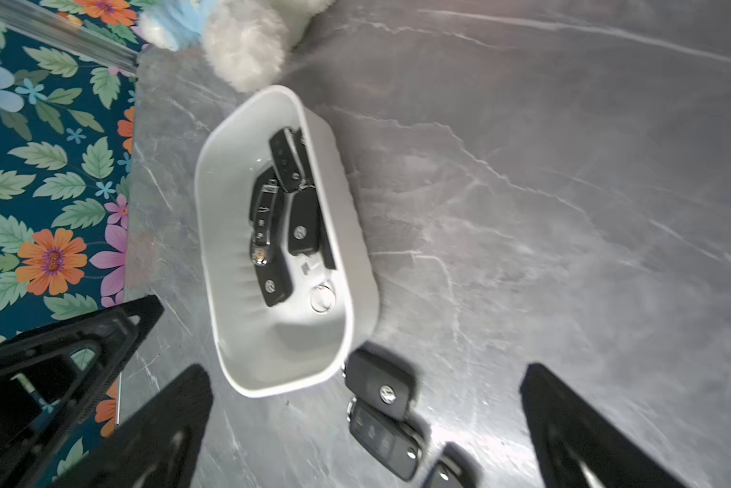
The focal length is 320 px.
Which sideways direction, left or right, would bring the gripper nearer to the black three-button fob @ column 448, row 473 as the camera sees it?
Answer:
Right.
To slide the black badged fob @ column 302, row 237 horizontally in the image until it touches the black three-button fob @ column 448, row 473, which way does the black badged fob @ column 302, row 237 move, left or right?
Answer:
Right.
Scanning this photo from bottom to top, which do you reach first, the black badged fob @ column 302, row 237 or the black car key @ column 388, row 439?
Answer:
The black car key.
